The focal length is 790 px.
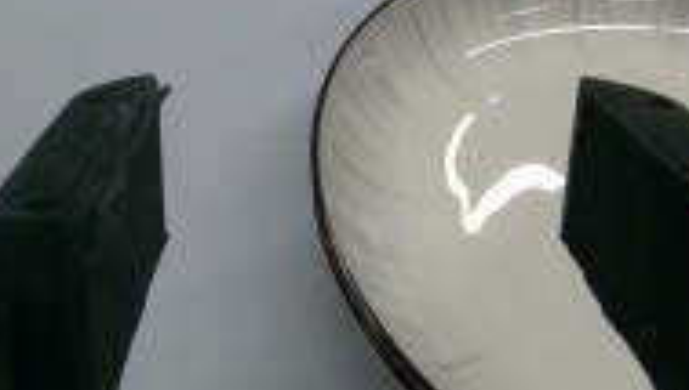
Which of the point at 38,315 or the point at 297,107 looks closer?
the point at 38,315

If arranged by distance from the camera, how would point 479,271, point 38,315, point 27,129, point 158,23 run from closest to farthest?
1. point 38,315
2. point 479,271
3. point 27,129
4. point 158,23

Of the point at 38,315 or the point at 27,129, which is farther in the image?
the point at 27,129

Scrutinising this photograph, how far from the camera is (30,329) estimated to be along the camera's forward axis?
7.3 cm

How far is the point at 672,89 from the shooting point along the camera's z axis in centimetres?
24.9

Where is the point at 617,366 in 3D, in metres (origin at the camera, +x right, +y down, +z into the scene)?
(0.062, 0.039, 0.193)

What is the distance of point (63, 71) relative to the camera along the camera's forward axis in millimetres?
256

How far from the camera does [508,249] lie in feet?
0.691

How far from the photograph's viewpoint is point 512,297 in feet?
0.660

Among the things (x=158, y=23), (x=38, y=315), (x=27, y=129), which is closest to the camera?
(x=38, y=315)

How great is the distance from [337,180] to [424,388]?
0.184ft

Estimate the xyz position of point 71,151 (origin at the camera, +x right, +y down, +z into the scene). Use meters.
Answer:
(-0.028, -0.005, 0.080)

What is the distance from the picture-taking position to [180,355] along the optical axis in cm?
19.6

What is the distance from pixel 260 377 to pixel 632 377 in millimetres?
86

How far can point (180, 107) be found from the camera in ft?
0.820

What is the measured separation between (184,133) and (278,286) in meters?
0.062

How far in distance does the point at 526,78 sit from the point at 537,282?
0.070 meters

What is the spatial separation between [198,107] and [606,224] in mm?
175

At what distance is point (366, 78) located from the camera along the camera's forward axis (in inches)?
8.31

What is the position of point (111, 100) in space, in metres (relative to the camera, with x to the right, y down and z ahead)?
(-0.028, -0.011, 0.092)

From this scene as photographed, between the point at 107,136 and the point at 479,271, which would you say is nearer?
the point at 107,136

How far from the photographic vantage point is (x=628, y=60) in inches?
9.88

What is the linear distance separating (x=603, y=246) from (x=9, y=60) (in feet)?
0.724
